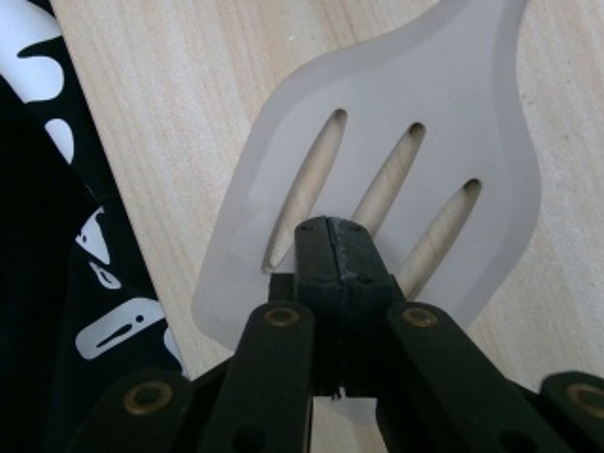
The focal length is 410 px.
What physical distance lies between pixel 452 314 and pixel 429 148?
0.045m

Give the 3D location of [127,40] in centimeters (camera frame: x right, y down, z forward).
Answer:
(-5.1, -5.4, 11.8)

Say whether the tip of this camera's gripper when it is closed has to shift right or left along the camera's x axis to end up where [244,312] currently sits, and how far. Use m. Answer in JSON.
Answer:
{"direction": "left", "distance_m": 0.023}

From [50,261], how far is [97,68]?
0.238 feet

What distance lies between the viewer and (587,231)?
10.7 centimetres

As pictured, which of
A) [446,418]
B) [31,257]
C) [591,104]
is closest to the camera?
[446,418]

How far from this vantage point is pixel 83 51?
119 mm

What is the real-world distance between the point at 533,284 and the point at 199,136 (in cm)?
9.9

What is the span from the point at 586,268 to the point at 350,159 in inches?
2.64

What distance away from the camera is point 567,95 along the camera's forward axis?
0.347 ft

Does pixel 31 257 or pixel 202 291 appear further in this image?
pixel 31 257

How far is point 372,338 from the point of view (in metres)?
0.076

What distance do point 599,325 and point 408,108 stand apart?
7.5 cm

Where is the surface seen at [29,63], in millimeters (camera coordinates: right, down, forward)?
(-83, -50, 122)

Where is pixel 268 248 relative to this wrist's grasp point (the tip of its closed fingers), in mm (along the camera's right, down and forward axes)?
(-16, 0, 5)

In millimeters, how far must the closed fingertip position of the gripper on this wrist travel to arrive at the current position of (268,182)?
24

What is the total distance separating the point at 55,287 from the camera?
0.484 ft

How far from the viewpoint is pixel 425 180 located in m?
0.110

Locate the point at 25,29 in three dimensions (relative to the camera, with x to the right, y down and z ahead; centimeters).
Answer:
(-8.4, -6.0, 12.2)

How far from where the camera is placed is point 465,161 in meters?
0.109

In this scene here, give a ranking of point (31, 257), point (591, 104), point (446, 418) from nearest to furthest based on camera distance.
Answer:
point (446, 418) → point (591, 104) → point (31, 257)

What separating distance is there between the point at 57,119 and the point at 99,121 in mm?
16

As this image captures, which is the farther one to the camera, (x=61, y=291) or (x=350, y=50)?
(x=61, y=291)

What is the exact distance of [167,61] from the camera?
117mm

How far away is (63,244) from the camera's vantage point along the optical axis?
146mm

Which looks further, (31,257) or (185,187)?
(31,257)

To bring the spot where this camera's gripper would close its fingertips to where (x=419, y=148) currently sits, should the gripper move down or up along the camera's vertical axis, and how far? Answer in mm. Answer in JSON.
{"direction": "up", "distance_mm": 27}
